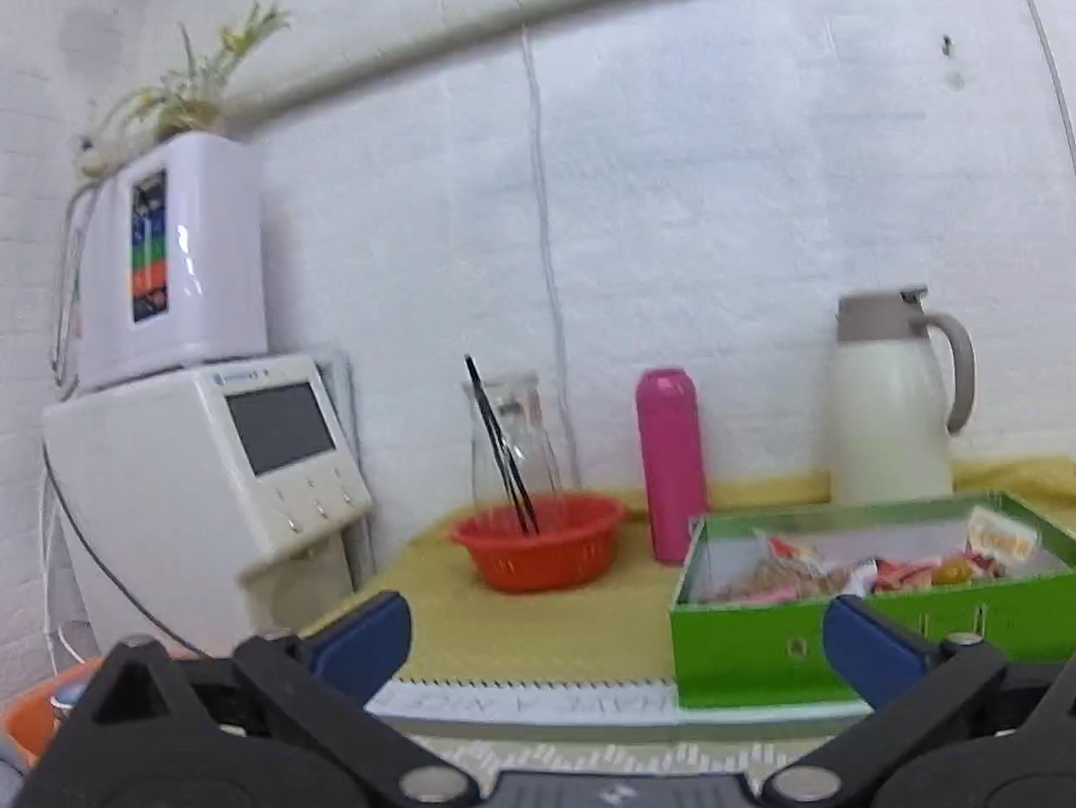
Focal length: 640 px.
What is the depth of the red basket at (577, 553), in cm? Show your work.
Physical size ≈ 14.6 cm
Edge pixels: (473, 559), (617, 530)
Apparent size = sqrt((617 - 473)^2 + (559 - 530)^2) = 147 px
Distance = focal length * physical size / apparent size = 640 * 14.6 / 147 = 63.6 cm
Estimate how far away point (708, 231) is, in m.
0.690
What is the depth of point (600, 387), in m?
0.738
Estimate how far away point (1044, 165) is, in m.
0.601
